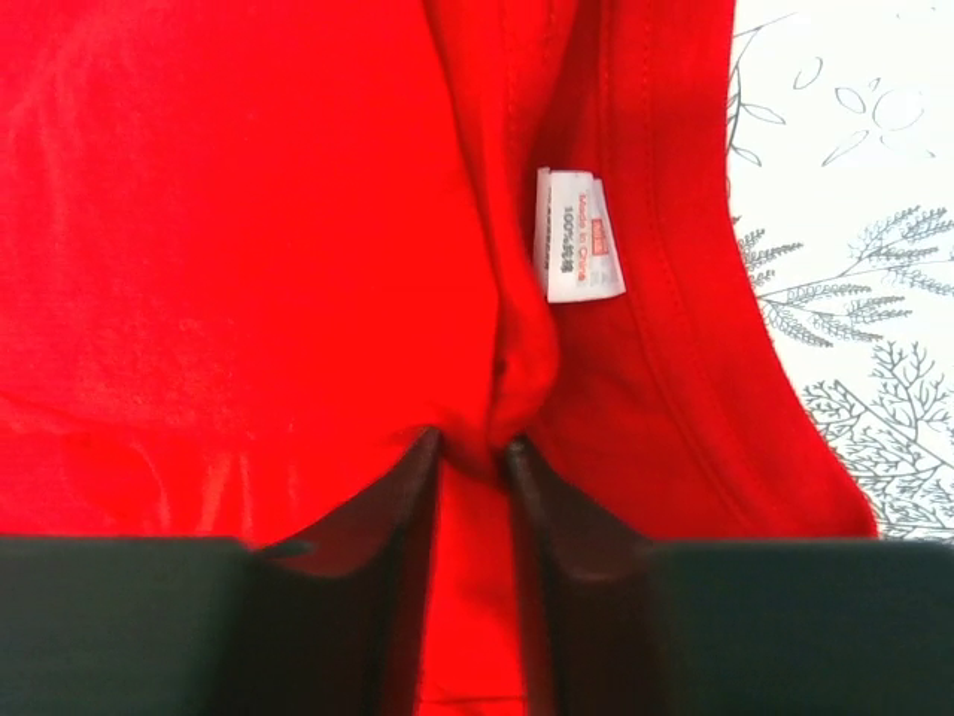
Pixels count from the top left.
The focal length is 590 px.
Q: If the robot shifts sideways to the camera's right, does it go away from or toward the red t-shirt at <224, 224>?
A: away from
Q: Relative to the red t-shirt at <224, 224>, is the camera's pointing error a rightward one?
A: yes
